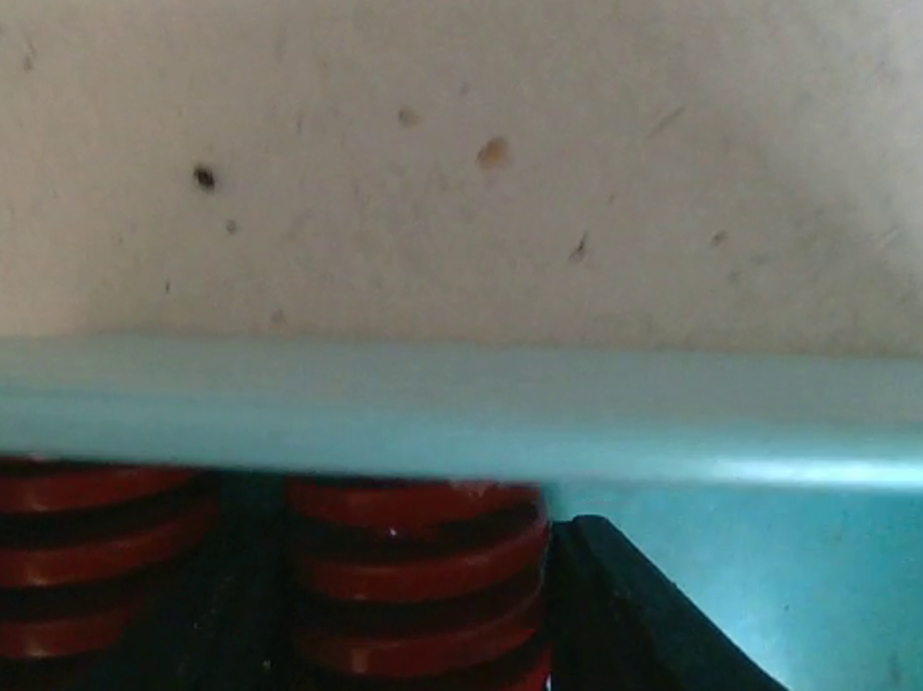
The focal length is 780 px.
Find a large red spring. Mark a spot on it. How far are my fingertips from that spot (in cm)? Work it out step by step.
Where the fingertips would meet: pixel (431, 560), depth ≈ 9.5 cm
Large red spring: pixel (419, 641), depth ≈ 7.4 cm
Ahead = object depth − fingertip depth = 7.4 − 9.5 = -2.1 cm
Right of the fingertips ≈ -0.1 cm
Down from the fingertips ≈ 0.0 cm
Distance = √(ahead² + right² + down²) = √((-2.1)² + (-0.1)² + 0.0²) = 2.1 cm
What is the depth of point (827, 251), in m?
0.102
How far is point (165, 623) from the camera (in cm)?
6.4
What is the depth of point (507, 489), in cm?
8.2
